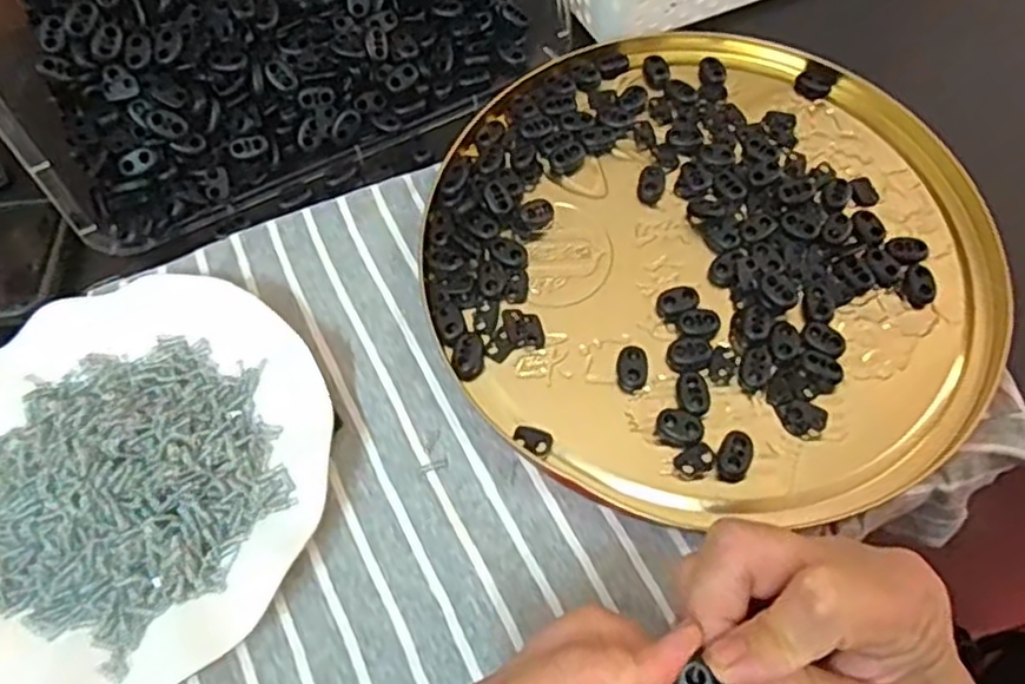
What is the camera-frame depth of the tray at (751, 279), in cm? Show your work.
Edges: (420, 279), (1012, 279)
Physical size across the line of sight: about 31.7 cm
Size in the image = 1012 - 420 = 592 px
Focal length: about 800 px
Distance = focal length * physical size / size in the image = 800 * 31.7 / 592 = 42.8 cm
